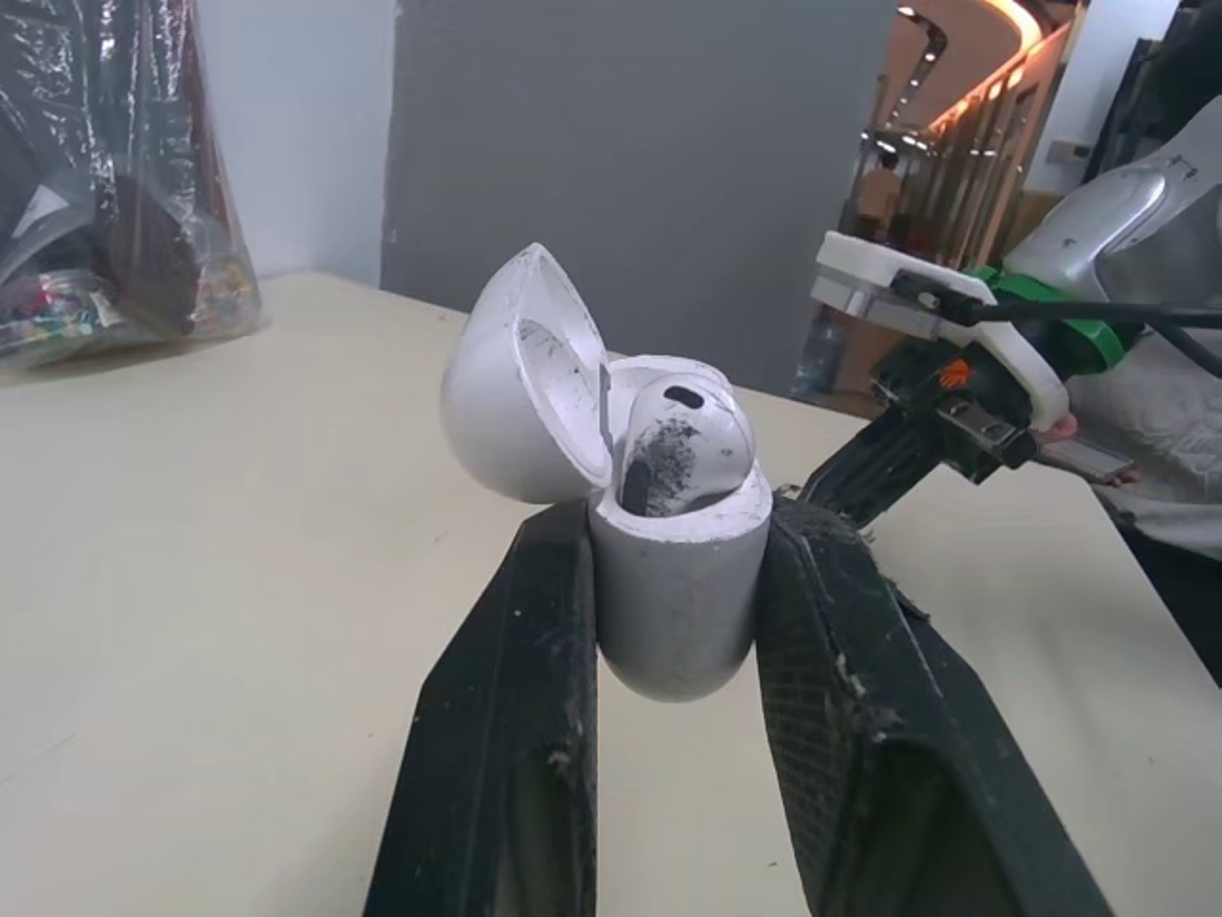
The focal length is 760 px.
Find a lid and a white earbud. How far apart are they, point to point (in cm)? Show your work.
Lid: pixel (524, 386), depth ~ 7.5 cm
White earbud: pixel (690, 444), depth ~ 8.0 cm
Offset in the image plane ~ 1.8 cm
Depth offset = 8.0 - 7.5 = 0.5 cm
Straight-line distance = sqrt(offset in the image plane**2 + depth offset**2) = sqrt(1.8**2 + 0.5**2) = 1.9 cm
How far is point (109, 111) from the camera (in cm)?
45.3
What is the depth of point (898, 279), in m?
0.252
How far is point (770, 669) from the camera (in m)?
0.080
